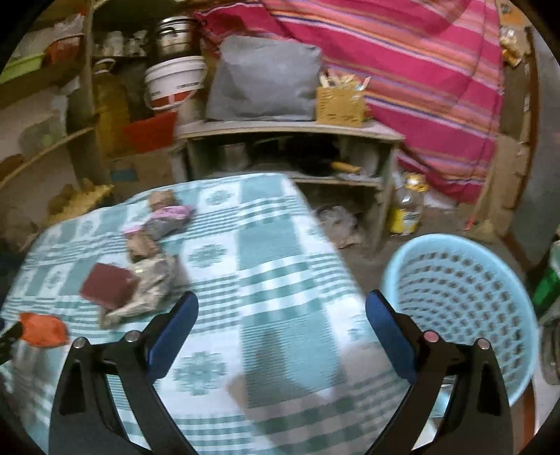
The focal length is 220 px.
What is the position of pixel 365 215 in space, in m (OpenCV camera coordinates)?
(0.393, -0.066, 0.944)

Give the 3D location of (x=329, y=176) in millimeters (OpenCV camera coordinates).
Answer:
(177, -192, 755)

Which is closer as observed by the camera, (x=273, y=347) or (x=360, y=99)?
(x=273, y=347)

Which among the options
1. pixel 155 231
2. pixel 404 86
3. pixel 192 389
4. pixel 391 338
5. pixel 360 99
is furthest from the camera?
pixel 404 86

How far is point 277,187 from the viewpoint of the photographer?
399 mm

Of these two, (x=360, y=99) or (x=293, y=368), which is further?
(x=360, y=99)

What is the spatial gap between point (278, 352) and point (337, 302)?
7.4cm

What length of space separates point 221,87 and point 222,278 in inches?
32.82

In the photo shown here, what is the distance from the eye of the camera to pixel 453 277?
0.256m

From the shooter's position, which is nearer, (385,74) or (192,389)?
(192,389)

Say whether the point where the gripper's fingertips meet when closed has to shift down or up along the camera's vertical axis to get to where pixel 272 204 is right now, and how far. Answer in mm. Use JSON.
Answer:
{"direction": "up", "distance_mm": 77}

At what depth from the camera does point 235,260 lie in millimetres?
256

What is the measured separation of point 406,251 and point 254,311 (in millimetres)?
182

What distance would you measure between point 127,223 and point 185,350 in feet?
0.972

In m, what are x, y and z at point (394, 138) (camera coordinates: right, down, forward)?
(0.370, -0.296, 0.586)

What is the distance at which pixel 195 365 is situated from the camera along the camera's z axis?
0.494ft

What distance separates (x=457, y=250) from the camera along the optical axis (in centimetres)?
23.8

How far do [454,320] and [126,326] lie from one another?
488 millimetres

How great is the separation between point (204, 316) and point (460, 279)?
1.205ft

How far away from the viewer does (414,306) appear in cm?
30.6

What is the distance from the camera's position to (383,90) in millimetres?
767

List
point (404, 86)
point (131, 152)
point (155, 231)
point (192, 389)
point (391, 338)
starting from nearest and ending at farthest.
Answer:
point (391, 338) < point (192, 389) < point (155, 231) < point (131, 152) < point (404, 86)

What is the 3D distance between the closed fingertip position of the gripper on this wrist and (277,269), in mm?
111

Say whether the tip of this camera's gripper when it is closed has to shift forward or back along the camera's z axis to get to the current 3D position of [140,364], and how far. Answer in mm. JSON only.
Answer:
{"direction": "back", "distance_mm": 79}

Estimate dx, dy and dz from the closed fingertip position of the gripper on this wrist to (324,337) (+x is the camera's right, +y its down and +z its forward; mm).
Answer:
(37, 58, 39)

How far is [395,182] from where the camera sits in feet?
3.423

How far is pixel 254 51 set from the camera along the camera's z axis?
1.882 feet
